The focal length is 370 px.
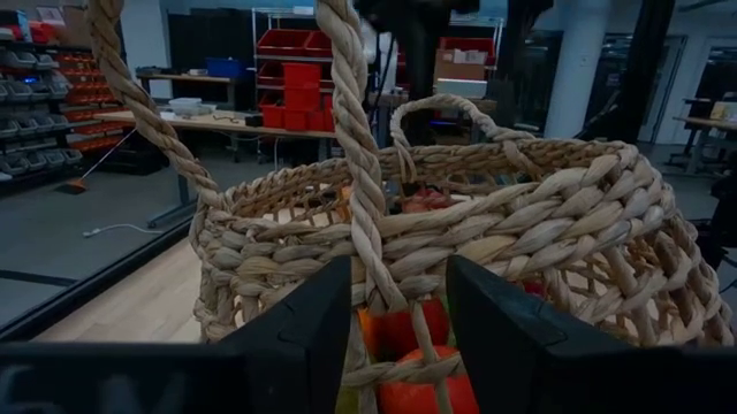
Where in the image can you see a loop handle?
[350,150]

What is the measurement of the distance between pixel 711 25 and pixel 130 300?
5904mm

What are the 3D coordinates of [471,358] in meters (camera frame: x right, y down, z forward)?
(0.024, 0.035, 0.087)

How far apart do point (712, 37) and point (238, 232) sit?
19.351ft

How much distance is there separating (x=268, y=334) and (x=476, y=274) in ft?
0.169

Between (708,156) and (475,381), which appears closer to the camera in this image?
(475,381)

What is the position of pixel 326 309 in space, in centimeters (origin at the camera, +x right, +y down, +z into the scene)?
(-0.9, 1.9, 7.1)

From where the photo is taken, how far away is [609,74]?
13.550 feet

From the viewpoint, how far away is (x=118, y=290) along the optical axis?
44.6cm

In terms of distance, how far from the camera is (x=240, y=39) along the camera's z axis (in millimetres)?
4289

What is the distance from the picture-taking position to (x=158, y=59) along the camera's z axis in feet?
14.243

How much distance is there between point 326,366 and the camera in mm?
72

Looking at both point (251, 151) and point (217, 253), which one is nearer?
point (217, 253)

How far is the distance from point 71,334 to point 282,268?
0.366m

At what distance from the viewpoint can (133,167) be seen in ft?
11.885

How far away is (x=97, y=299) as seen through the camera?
1.391 feet

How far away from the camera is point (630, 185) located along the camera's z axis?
14.8 centimetres

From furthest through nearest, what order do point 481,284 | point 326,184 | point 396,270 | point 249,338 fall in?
point 326,184
point 396,270
point 481,284
point 249,338
